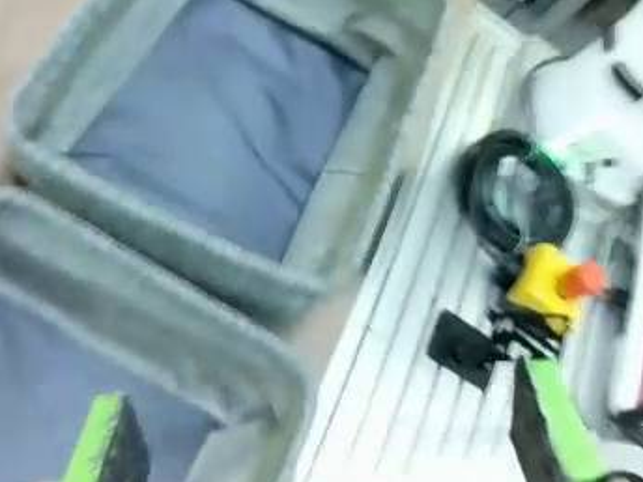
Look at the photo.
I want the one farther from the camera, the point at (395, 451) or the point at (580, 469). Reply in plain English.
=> My answer is the point at (395, 451).
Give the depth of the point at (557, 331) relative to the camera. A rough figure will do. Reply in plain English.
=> Maybe 70 cm.
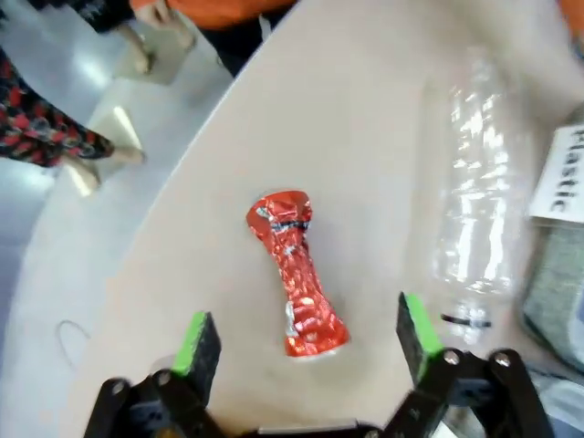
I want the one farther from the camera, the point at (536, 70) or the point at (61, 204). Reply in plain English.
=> My answer is the point at (61, 204).
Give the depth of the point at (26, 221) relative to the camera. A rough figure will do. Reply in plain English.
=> Maybe 131 cm.
